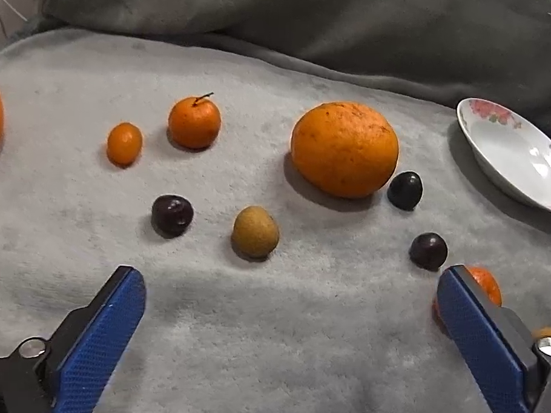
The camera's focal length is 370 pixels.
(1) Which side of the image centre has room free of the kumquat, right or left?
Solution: right
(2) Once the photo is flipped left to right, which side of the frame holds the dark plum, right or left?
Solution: left
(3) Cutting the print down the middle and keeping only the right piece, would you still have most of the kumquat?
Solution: no
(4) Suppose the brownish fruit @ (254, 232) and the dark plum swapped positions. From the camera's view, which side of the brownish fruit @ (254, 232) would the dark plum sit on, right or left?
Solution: left
